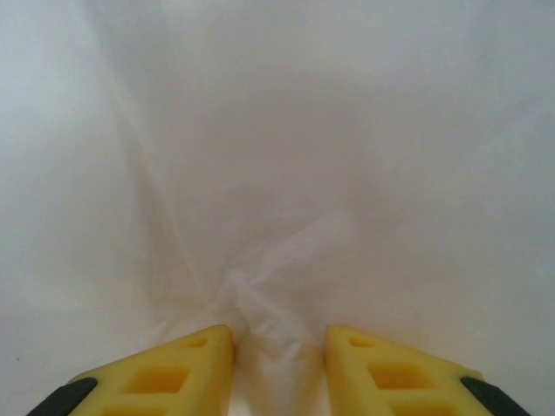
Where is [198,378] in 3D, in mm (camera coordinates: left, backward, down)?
(15, -64, 32)

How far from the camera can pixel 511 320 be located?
0.269 ft

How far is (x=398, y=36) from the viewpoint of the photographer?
0.08m

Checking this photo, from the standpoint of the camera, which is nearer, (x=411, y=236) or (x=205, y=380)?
(x=205, y=380)

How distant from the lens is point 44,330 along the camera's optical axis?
0.293 feet

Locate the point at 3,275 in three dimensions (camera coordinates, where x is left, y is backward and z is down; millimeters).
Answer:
(73, -90, 18)

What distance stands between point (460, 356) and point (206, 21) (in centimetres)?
10.5

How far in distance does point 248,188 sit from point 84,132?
0.04 meters

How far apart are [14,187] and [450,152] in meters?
0.11

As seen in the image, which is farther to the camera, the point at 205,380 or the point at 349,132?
the point at 349,132

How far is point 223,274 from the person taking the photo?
0.281 feet

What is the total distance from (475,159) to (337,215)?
0.118 feet

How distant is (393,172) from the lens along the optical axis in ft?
0.27

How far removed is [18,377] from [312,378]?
0.253 feet

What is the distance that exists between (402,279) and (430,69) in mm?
52

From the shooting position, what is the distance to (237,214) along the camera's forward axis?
0.286ft

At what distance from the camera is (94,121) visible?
0.291 feet

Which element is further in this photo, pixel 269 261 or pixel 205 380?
pixel 269 261

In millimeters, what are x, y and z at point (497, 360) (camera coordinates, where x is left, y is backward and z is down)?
(-53, -82, 37)

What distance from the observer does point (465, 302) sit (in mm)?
84

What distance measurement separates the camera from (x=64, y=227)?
0.09 meters
